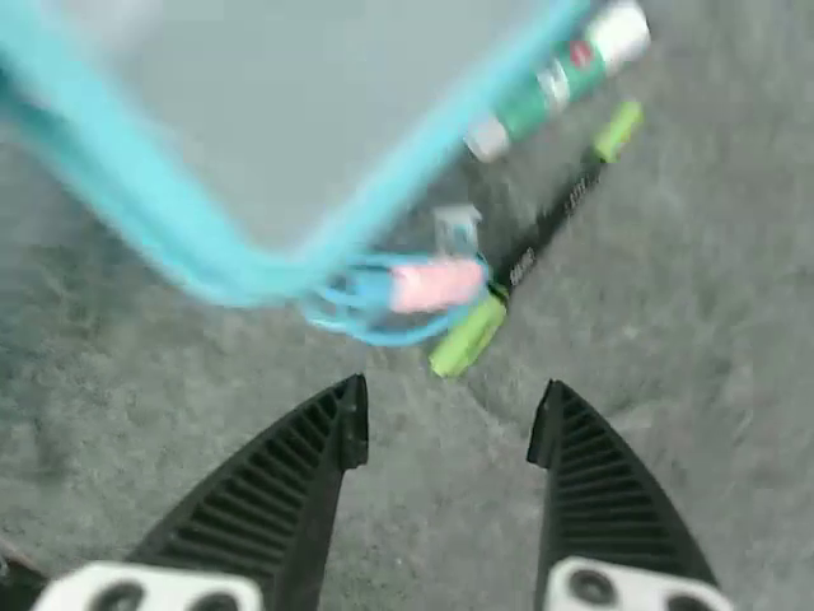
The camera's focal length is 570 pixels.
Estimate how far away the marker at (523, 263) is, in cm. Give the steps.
True span: about 14.5 cm
Edges: (440, 374), (641, 110)
Span in the image = sqrt((641 - 440)^2 + (374 - 110)^2) = 332 px
Distance from the camera = focal length * true span / span in the image = 570 * 14.5 / 332 = 24.9 cm
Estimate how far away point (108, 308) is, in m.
0.243
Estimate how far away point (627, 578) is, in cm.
7.5
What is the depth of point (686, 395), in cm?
26.6
